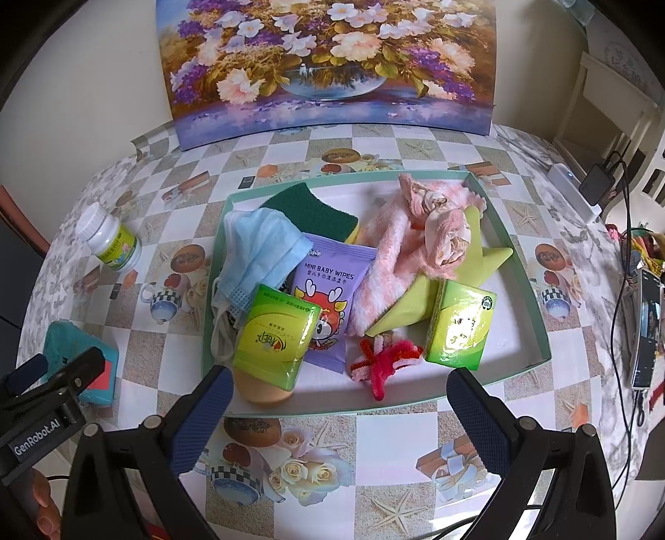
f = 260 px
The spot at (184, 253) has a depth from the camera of 10.9 in.
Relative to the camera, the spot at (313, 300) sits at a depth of 7.6 in.
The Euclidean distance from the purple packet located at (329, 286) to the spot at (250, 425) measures 5.3 in.
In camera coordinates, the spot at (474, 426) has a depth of 2.8 in.
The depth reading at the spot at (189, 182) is 13.9 in.
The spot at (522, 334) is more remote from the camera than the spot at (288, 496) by 1.8 in.
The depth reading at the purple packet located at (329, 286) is 7.6 in.
